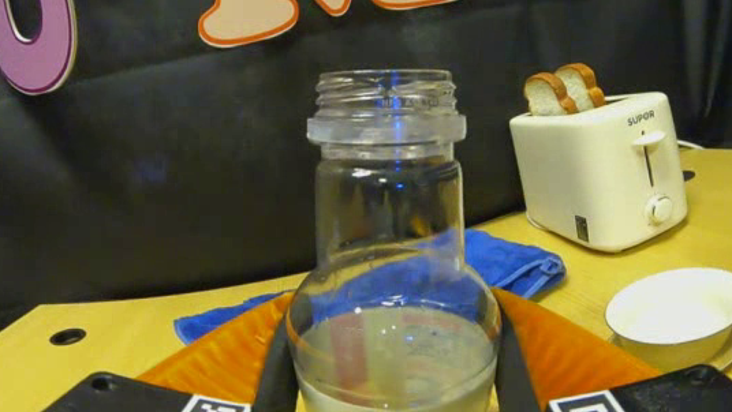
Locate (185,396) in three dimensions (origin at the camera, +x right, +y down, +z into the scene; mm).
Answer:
(-39, 51, 83)

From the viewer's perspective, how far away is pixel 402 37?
46.9 centimetres

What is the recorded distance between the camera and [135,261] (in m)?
0.494

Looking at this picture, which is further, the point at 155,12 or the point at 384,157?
the point at 155,12

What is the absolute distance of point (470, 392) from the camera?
110mm

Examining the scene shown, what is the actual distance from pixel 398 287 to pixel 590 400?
0.183 feet

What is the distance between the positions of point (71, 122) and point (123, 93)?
0.081 metres

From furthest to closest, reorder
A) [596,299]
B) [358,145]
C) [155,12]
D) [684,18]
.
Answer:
[684,18], [155,12], [596,299], [358,145]

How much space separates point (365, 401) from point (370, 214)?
0.186 feet

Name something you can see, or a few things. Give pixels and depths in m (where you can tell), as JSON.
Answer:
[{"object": "clear glass water bottle", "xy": [389, 287]}, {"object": "white teacup", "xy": [679, 314], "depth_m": 0.195}]

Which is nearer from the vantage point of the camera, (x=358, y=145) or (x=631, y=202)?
(x=358, y=145)

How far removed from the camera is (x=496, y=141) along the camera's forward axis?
0.535 metres

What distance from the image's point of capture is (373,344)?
0.105m

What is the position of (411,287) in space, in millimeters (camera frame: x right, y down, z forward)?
(11, 23, 108)

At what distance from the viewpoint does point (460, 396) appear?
0.354ft

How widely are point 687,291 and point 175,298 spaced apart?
0.530 m

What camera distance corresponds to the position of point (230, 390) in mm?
94

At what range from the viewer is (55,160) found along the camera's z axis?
0.432 metres
